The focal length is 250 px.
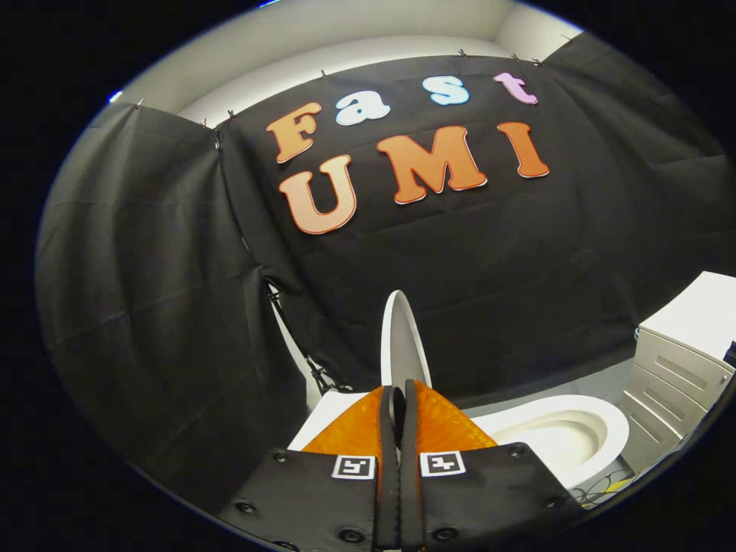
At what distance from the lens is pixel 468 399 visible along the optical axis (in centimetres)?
116.4

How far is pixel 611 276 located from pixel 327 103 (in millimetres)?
1726

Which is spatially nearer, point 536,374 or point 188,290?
point 188,290

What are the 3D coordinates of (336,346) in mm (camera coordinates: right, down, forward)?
(-182, 452, 1353)

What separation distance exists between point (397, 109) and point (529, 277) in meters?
1.061

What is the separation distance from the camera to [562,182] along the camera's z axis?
2.624ft

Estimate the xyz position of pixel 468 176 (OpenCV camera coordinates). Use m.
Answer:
(0.400, -0.476, 0.900)

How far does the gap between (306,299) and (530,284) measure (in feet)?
3.650

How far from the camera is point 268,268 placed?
1.224m

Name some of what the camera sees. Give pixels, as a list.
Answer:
- drawer cabinet (682, 376)
- raised toilet lid (402, 345)
- open bowl (575, 437)

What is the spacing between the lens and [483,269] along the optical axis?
38.52 inches

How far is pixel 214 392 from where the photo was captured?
67.5 cm

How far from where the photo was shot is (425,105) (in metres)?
0.870

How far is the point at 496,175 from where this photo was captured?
875 millimetres

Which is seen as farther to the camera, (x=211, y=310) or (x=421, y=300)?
(x=421, y=300)

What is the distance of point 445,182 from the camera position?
3.045 ft

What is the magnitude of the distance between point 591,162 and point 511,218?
0.618 m

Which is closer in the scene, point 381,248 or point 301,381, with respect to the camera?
point 381,248
